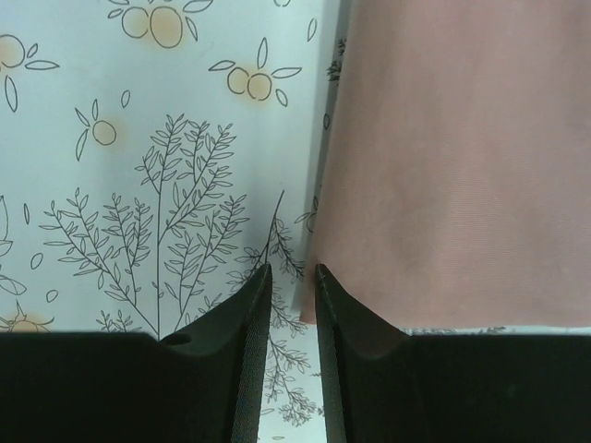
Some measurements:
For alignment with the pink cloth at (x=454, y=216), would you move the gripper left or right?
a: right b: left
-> a
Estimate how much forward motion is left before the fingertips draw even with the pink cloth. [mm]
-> 19 millimetres
